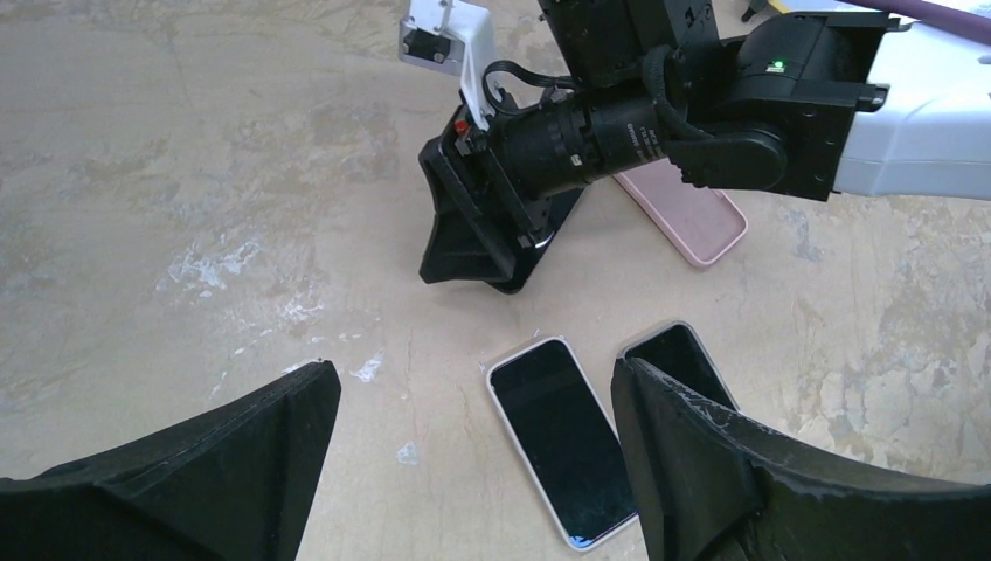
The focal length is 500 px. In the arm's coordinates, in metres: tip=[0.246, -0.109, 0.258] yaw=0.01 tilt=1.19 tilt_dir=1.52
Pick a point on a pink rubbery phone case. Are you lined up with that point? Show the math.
Pink rubbery phone case: pixel (700, 219)
Spot straight below the gripper: (439, 430)
Gap right in the image: about 0.238 m
Gap up in the image: about 0.198 m
Image right, in the arm's axes = (cos(yaw), sin(yaw)) = (cos(0.01), sin(0.01)) = (1.000, 0.010)
Image up, in the arm's axes = (-sin(yaw), cos(yaw)) = (-0.010, 1.000)
Move = gap right * image right + gap up * image up = 0.238 * (1.000, 0.010) + 0.198 * (-0.010, 1.000) = (0.236, 0.200) m
Target = tip + move = (0.246, -0.109) + (0.236, 0.200) = (0.482, 0.091) m
Distance to move = sqrt(0.236^2 + 0.200^2) = 0.309 m
Lined up (within 0.02 m)? 0.309 >= 0.02, so no
